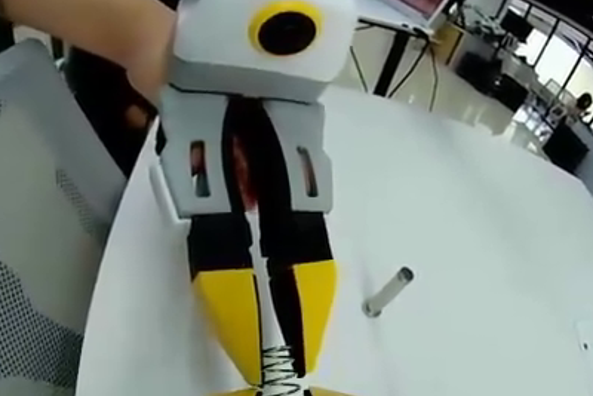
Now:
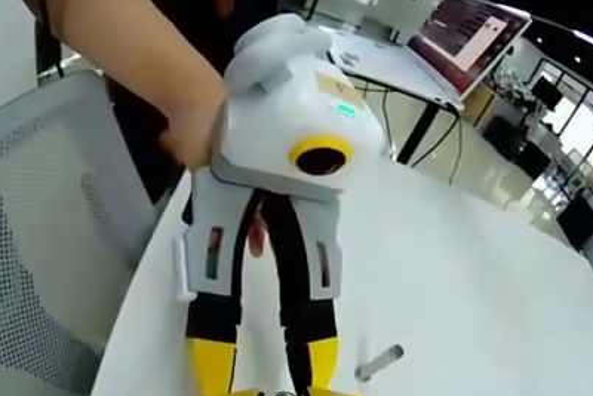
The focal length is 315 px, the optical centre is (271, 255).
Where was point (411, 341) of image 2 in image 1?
[418, 263]
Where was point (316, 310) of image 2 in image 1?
[302, 223]
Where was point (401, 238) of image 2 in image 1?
[388, 165]
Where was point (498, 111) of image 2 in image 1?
[469, 48]
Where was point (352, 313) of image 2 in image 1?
[349, 246]
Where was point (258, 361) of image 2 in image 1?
hidden
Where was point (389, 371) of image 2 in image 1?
[400, 299]
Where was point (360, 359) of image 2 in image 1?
[367, 292]
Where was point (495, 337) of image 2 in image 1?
[504, 258]
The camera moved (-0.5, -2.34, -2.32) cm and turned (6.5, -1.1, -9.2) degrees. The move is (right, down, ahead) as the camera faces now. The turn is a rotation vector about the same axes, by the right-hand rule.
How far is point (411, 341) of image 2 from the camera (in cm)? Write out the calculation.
Match in image 1: (418, 263)
Lens distortion: too large to triangulate
Depth ≈ 30.1 cm
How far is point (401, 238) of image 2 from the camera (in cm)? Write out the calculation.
Match in image 1: (388, 165)
Lens distortion: too large to triangulate
Depth ≈ 40.6 cm
